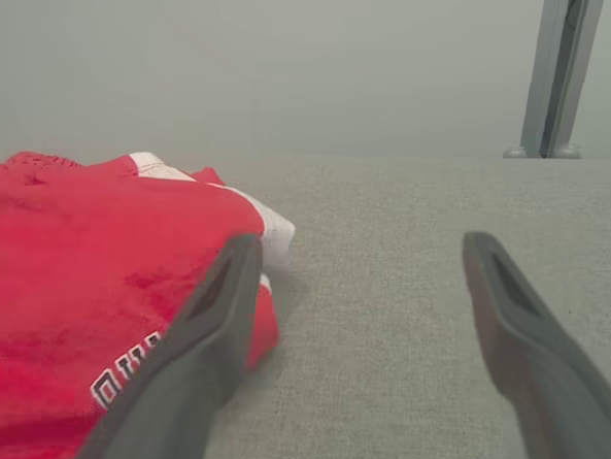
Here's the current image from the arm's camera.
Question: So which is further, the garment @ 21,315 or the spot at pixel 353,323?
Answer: The spot at pixel 353,323.

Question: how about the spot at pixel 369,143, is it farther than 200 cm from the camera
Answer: No.

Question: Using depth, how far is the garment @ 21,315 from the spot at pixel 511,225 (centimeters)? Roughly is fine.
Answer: 29 cm.

